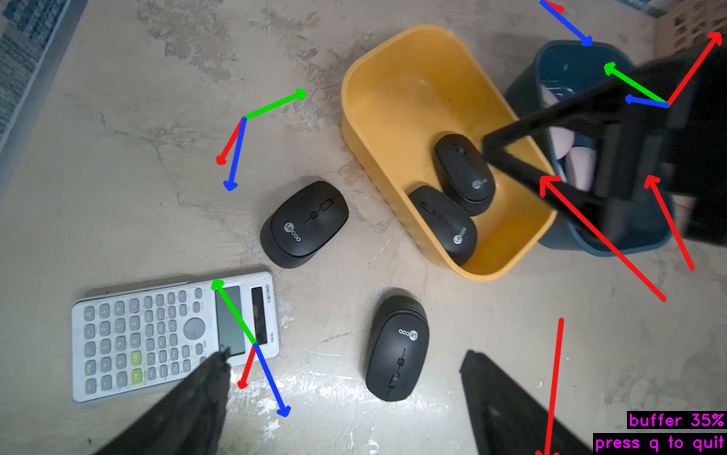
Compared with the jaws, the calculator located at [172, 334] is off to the left.
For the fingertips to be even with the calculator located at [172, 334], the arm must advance ten centimetres.
